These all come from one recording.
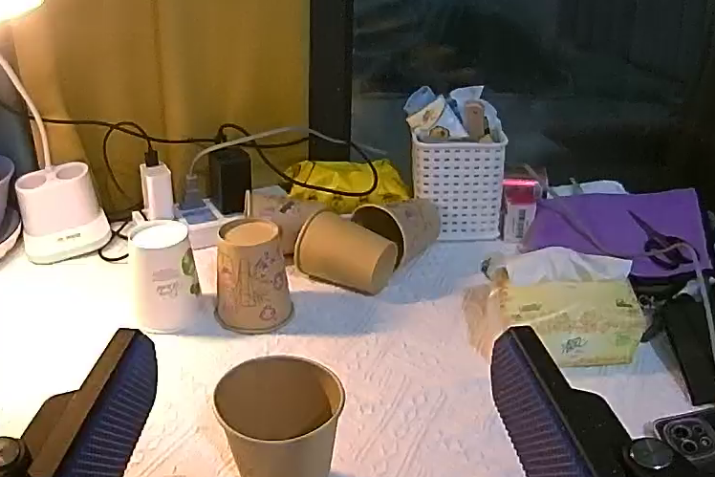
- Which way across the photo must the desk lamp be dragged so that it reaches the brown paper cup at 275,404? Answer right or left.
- right
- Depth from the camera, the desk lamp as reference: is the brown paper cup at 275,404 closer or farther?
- closer
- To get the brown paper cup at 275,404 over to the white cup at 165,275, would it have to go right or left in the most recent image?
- left
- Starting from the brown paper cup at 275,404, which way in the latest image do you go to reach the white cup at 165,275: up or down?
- up
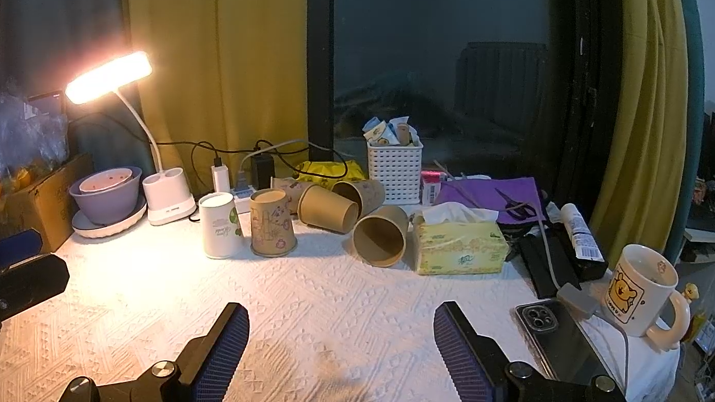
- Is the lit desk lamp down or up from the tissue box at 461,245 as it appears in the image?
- up
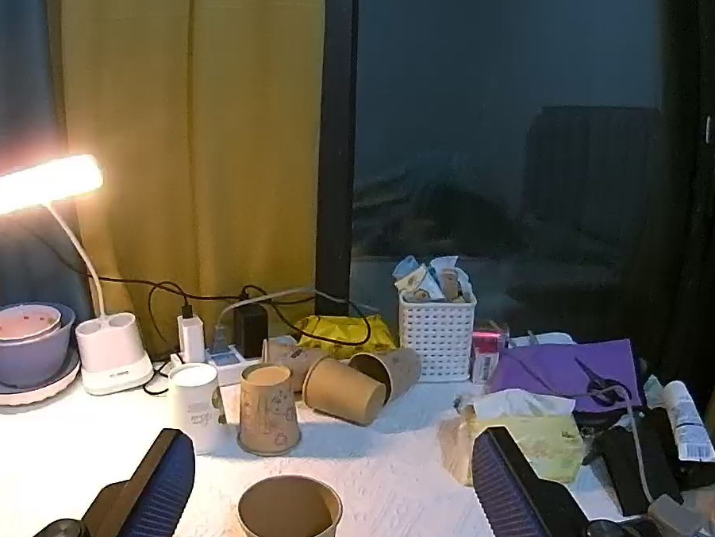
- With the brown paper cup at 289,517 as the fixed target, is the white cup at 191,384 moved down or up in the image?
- down
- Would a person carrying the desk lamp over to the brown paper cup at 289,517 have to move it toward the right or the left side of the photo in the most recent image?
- right
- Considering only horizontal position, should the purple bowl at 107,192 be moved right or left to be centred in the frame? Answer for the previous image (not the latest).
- right
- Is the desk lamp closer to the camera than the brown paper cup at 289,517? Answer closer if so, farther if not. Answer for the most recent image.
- farther
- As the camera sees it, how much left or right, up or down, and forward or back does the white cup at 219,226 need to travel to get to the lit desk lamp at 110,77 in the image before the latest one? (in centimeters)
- 17.2 centimetres to the left, then 22.3 centimetres up, then 8.7 centimetres back
